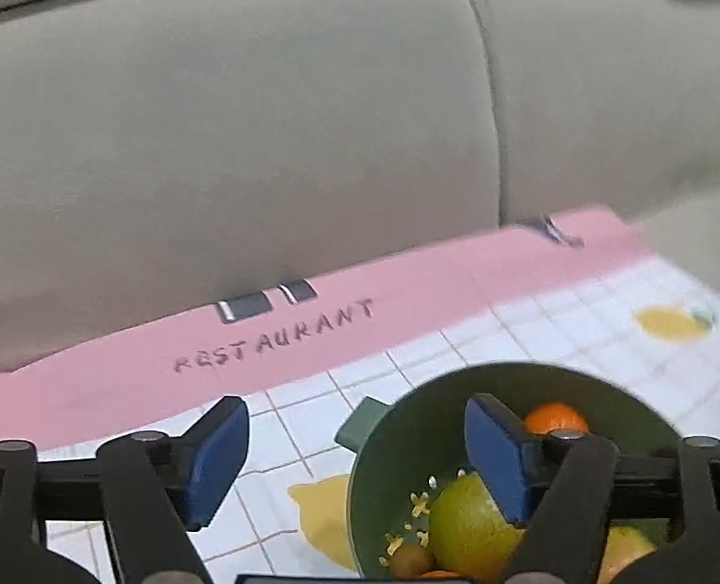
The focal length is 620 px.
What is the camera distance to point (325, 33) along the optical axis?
0.506 m

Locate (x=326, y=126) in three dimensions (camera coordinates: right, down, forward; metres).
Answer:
(-0.029, -0.143, 0.519)

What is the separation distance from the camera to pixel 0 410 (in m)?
0.391

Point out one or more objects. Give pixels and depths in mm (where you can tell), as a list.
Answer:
- mandarin (556,419)
- green fruit (469,524): 281 mm
- bowl (412,454): 333 mm

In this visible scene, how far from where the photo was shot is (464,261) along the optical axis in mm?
553

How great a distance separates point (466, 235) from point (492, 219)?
35 millimetres

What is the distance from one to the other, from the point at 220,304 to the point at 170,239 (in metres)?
0.069

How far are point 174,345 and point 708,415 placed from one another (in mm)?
413

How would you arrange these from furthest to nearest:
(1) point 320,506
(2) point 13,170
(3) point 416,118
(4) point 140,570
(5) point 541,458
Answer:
(3) point 416,118 → (2) point 13,170 → (1) point 320,506 → (5) point 541,458 → (4) point 140,570

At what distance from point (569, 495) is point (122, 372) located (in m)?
0.411

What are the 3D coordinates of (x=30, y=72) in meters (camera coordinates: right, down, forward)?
(-0.262, -0.172, 0.416)

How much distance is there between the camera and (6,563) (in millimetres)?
59

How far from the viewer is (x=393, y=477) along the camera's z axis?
0.322 metres

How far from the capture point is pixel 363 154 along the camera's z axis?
0.539m

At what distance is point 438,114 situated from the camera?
561 mm

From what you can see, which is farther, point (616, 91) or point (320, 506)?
point (616, 91)

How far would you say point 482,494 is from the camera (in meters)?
0.286

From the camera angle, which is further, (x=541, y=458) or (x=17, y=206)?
(x=17, y=206)
